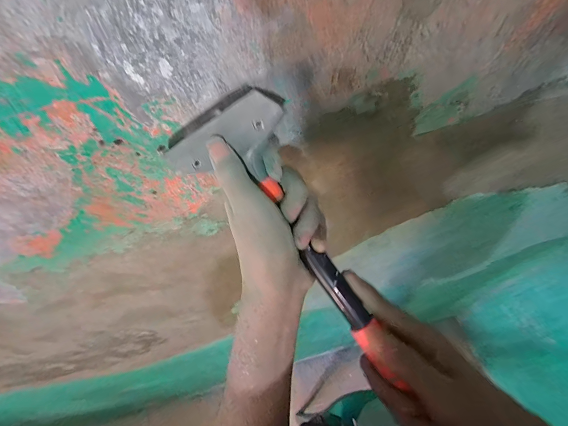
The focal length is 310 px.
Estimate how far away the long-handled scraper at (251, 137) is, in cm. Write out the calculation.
Endpoints: (159, 146), (409, 389)
Actual size ≈ 27.8 cm
Apparent size = √((409 − 159)² + (389 − 146)²) = 349 px
Distance = focal length × actual size / apparent size = 310 × 27.8 / 349 = 24.7 cm
